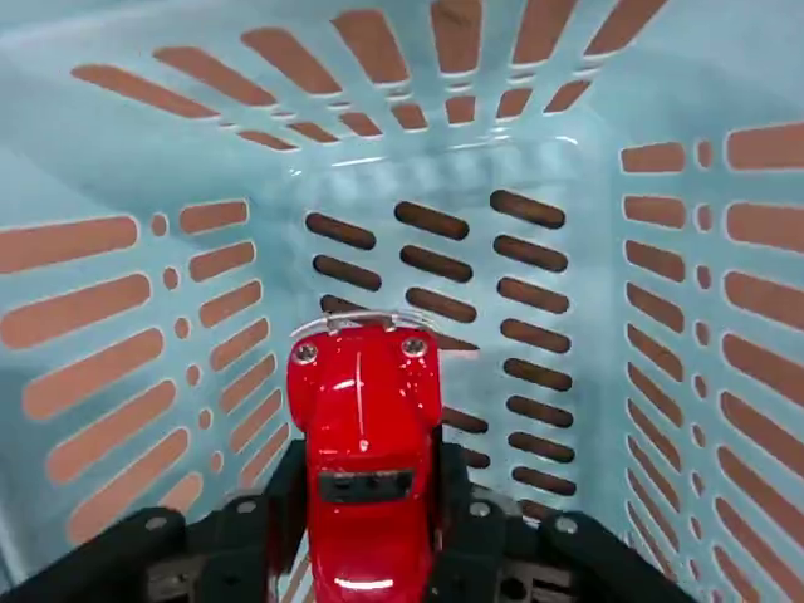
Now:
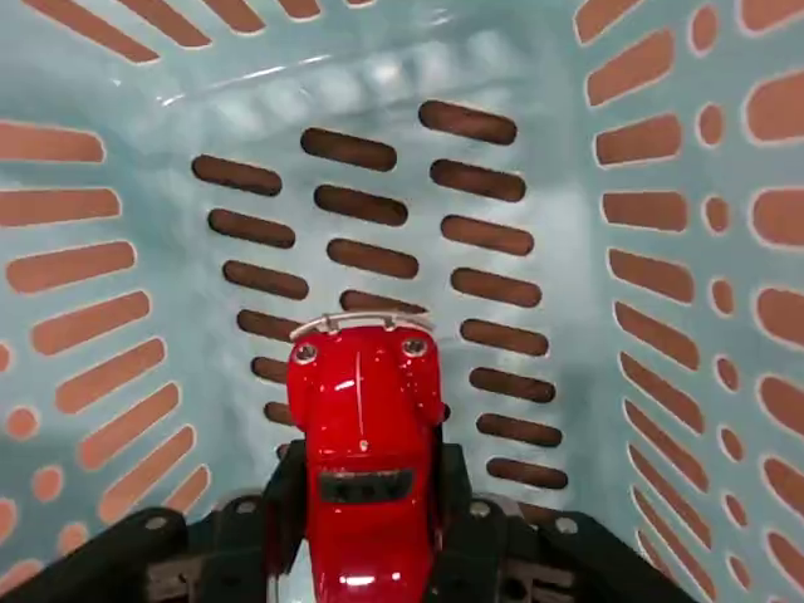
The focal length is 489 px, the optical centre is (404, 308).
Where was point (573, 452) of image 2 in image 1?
[582, 467]
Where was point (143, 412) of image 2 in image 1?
[262, 411]
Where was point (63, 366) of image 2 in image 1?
[223, 379]
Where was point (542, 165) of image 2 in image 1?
[581, 246]
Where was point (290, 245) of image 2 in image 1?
[377, 288]
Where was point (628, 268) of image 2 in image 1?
[640, 339]
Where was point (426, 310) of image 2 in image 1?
[477, 348]
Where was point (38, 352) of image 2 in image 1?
[211, 370]
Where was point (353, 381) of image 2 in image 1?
moved
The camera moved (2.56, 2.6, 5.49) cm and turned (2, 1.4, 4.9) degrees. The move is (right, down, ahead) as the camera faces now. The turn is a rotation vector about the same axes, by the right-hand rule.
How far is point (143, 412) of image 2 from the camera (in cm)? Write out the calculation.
Same point in image 1: (262, 411)
Lens distortion: small
Corrected for the turn = (262, 411) rotated by (-2, -1.4, -4.9) degrees = (258, 442)
Disparity in x = 258 - 143 = 115 px
Pixels from centre = 258 - 404 = -146 px
Depth = (focal length × move right - pixels from centre × move ahead) / disparity = (489 × 2.56 - (-146) × 5.49) / 115 = (1251.84 - (-801.54)) / 115 = 2053.38 / 115 = 17.9 cm
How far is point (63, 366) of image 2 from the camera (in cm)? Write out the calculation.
Same point in image 1: (223, 379)
Lens distortion: small
Corrected for the turn = (223, 379) rotated by (-2, -1.4, -4.9) degrees = (216, 413)
Disparity in x = 216 - 63 = 153 px
Pixels from centre = 216 - 404 = -188 px
Depth = (focal length × move right - pixels from centre × move ahead) / disparity = (489 × 2.56 - (-188) × 5.49) / 153 = (1251.84 - (-1032.12)) / 153 = 2283.96 / 153 = 14.9 cm
